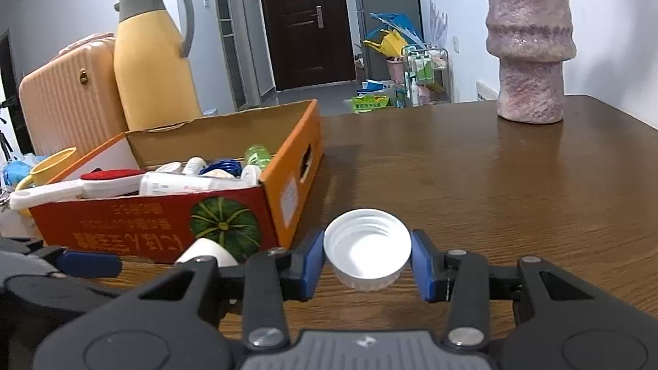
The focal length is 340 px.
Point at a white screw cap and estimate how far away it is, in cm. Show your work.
Location: (367, 250)
Edge pixels: (331, 266), (407, 229)
Apparent size = sqrt((407 - 331)^2 + (266 - 229)^2) = 85 px
True size: about 3.7 cm
Depth = focal length * true size / apparent size = 340 * 3.7 / 85 = 14.8 cm
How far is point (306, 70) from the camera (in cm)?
463.1
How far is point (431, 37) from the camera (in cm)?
240.0
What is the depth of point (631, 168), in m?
0.299
